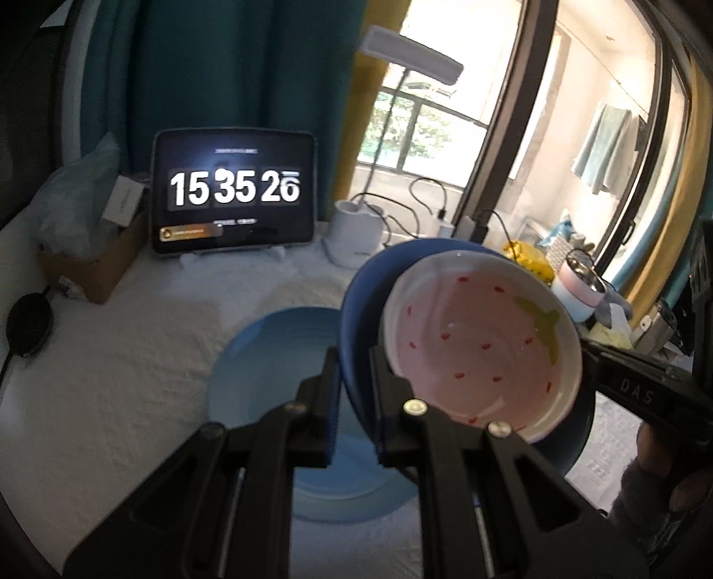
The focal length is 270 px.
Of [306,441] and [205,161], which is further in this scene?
[205,161]

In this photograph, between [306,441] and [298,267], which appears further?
[298,267]

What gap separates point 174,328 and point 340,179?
1.115 feet

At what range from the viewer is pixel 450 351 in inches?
6.72

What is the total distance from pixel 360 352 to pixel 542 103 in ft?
8.37

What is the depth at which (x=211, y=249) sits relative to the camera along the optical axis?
33.4 centimetres

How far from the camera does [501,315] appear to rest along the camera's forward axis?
0.545ft

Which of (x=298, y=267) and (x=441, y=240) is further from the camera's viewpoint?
(x=298, y=267)

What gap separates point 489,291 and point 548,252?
0.58 m

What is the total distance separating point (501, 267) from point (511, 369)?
6.8 centimetres

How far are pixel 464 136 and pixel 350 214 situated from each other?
199.2cm

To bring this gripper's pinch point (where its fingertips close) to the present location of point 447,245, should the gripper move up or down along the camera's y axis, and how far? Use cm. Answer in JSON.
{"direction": "up", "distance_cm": 6.4}

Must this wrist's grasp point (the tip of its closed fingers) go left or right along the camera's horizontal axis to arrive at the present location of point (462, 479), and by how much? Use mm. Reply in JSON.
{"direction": "right", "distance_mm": 25}

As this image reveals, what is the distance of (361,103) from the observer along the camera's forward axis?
34.0 centimetres

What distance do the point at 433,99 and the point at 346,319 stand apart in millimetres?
2147

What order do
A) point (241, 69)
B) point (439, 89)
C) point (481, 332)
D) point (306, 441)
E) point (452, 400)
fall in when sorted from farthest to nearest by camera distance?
point (439, 89) → point (241, 69) → point (481, 332) → point (452, 400) → point (306, 441)

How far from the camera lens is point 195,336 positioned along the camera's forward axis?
9.65 inches

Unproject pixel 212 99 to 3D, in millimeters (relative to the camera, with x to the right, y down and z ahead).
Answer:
(-204, -272, 285)

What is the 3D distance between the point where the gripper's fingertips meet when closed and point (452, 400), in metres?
0.07

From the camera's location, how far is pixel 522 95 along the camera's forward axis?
0.41 meters

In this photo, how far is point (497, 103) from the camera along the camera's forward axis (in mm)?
474

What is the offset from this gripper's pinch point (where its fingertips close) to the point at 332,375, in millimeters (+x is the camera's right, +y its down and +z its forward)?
(-8, -2, -33)

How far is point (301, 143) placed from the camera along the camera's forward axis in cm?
36.5

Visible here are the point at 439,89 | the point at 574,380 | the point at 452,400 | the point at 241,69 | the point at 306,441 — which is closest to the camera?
the point at 306,441

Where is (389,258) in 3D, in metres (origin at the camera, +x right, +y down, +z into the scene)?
(0.020, -0.017, 0.160)

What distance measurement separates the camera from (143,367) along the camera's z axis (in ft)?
0.64

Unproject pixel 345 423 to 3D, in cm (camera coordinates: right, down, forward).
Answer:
(-0.8, 11.9, 21.9)
